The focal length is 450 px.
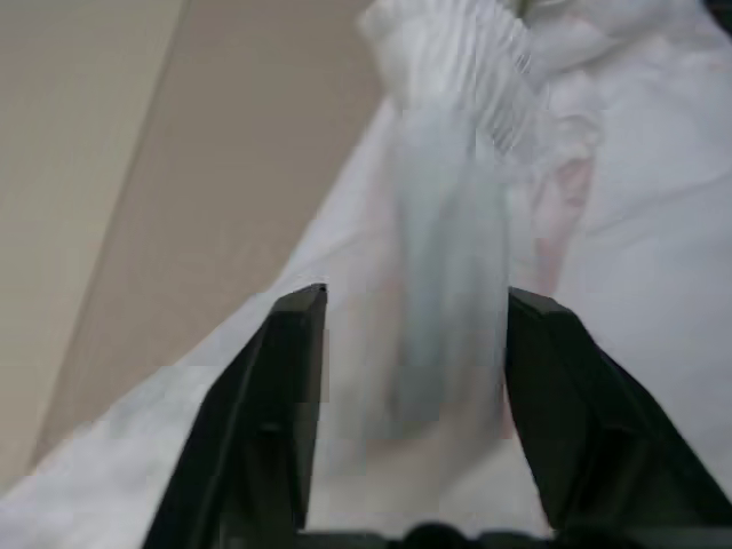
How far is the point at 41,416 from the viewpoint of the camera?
22.9 centimetres

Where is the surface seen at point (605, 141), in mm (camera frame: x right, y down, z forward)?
(132, -74, 244)

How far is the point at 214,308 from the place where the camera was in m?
0.238

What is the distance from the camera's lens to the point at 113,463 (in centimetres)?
19.9

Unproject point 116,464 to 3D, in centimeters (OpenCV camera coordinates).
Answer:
(-11.0, 8.4, 19.9)

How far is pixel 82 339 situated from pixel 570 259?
0.262 m

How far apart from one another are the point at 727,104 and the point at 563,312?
24.0 cm

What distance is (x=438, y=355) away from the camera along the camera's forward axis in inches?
3.16

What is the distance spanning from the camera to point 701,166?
0.749ft

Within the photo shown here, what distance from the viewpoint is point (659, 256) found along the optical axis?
0.693 ft

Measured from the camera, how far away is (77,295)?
270 mm

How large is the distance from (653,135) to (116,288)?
1.031 feet

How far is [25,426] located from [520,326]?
0.851 ft

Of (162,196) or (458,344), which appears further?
(162,196)

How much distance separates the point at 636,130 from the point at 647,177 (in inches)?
1.20

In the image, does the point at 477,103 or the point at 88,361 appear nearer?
the point at 477,103

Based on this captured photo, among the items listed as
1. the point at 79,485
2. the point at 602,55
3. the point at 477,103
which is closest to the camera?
the point at 477,103

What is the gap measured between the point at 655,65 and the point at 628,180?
78 millimetres

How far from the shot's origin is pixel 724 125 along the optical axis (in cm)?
23.0

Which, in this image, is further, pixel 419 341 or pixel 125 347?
pixel 125 347

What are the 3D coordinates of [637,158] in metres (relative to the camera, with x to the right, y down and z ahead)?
(0.145, -0.063, 0.237)

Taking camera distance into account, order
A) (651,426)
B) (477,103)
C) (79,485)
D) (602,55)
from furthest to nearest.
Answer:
(602,55) > (79,485) > (477,103) > (651,426)

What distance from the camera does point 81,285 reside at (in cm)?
27.4
